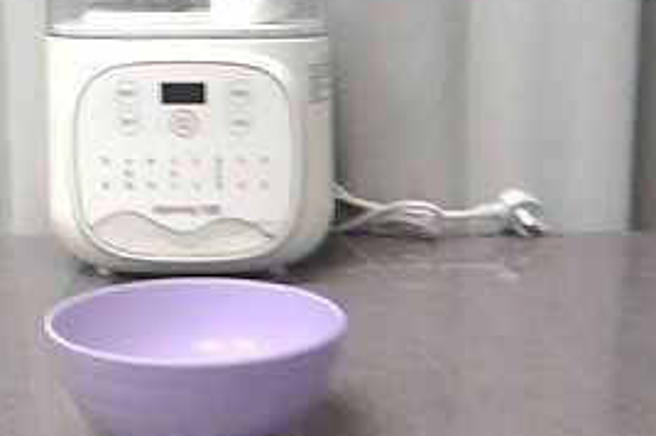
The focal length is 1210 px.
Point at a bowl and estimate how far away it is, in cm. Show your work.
Pixel: (182, 366)
Edges: (59, 367), (331, 367)
Size in pixels = 331 − 59 = 272 px
True size ≈ 11.5 cm
Depth = focal length × true size ÷ size in pixels = 1210 × 11.5 ÷ 272 = 51.2 cm
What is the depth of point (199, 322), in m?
0.60
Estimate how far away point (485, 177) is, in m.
1.00
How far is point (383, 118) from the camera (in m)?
0.99
